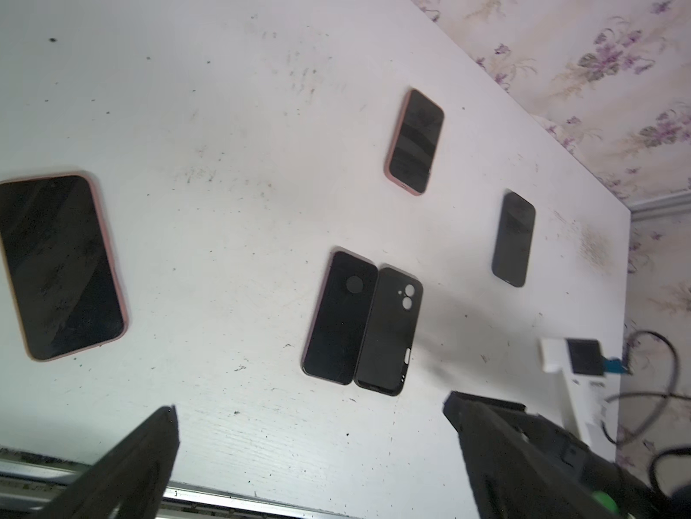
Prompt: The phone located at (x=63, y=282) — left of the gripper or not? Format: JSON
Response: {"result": true}

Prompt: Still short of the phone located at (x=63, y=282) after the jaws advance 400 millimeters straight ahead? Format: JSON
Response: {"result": false}

